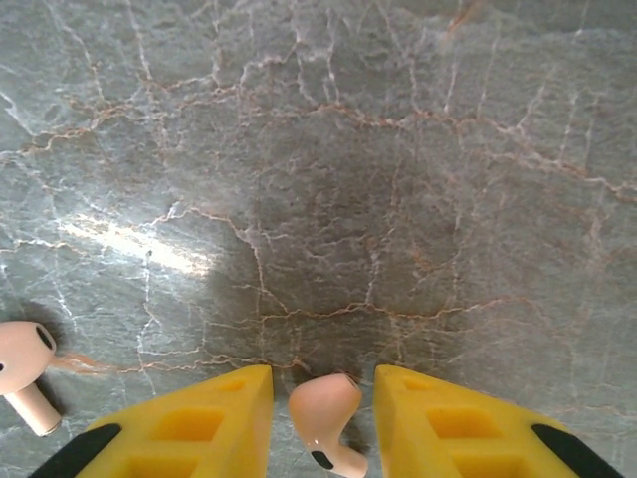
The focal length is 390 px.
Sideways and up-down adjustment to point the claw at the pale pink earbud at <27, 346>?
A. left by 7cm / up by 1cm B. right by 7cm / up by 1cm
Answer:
A
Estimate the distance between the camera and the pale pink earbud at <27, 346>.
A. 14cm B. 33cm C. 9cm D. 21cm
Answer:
C
